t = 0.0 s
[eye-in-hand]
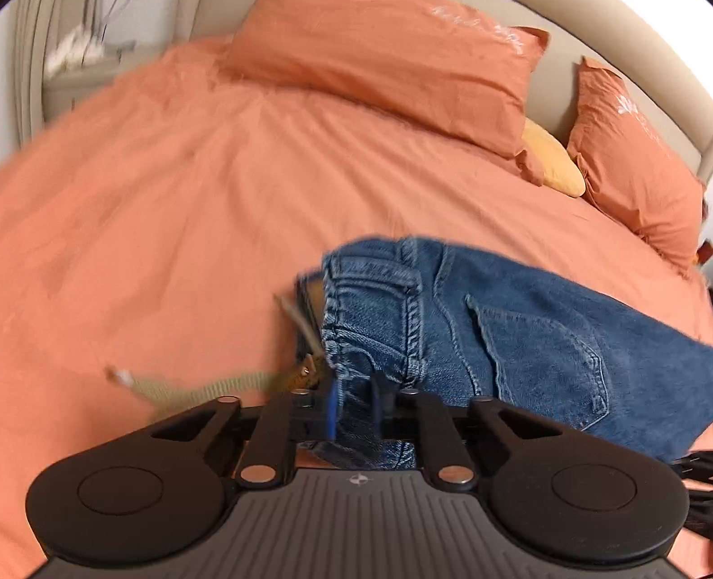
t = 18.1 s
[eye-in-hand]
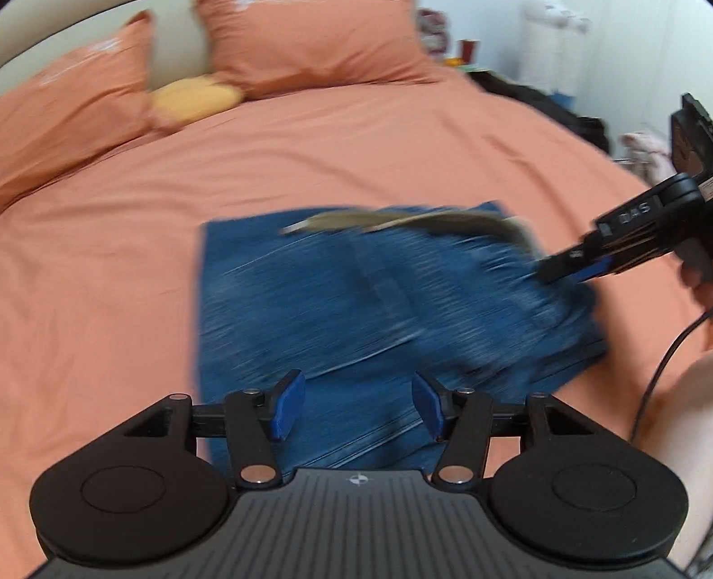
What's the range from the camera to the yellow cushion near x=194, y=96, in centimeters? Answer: roughly 61.5cm
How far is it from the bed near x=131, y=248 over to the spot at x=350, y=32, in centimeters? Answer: roughly 80.3cm
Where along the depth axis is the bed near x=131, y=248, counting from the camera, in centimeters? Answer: roughly 33.1cm
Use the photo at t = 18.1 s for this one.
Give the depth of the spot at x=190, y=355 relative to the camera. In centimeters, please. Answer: roughly 24.6cm
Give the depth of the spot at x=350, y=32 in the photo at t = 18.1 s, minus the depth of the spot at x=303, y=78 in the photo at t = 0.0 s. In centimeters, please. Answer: 16.1cm
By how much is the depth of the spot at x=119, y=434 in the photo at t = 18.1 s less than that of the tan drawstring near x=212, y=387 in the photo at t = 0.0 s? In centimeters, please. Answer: 12.8cm
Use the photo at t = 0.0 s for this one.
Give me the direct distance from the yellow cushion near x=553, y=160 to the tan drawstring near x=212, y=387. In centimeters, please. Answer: roughly 80.4cm
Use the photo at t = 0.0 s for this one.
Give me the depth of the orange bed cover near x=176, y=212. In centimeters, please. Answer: roughly 28.0cm
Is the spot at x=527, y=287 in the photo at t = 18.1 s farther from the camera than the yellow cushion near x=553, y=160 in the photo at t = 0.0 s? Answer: no
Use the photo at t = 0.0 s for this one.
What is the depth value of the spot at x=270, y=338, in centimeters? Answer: roughly 23.0cm
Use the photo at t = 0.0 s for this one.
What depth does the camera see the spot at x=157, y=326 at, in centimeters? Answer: roughly 20.4cm
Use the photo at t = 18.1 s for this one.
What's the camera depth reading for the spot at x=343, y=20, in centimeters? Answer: roughly 69.8cm
